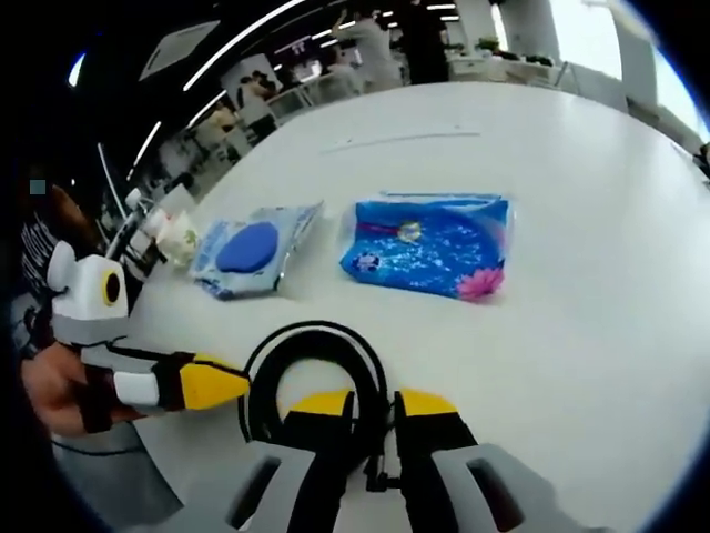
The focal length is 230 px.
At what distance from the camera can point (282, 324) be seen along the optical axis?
189mm

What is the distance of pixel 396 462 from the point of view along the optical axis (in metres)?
0.100

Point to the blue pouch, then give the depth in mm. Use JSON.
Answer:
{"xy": [427, 245], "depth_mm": 182}

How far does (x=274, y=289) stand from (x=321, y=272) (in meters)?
0.047

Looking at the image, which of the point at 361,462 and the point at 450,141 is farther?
the point at 450,141

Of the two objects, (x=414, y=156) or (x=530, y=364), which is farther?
(x=414, y=156)

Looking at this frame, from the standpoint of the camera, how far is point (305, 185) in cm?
33.4

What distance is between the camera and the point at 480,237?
0.536ft

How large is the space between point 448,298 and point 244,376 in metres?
0.157

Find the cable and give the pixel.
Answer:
(316, 372)

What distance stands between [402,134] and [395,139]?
0.062 ft

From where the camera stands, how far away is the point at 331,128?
1.711ft

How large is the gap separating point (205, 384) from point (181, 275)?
32.0 centimetres

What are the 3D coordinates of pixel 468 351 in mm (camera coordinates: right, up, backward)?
(63, -46, -131)

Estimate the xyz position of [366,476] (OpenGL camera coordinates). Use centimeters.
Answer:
(0.0, -10.6, -9.1)

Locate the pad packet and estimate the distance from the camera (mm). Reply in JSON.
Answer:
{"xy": [250, 250], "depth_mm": 254}

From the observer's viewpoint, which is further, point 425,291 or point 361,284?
point 361,284

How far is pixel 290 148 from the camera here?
1.709 ft

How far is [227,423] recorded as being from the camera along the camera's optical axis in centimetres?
14.4

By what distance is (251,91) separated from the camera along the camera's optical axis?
202.6cm
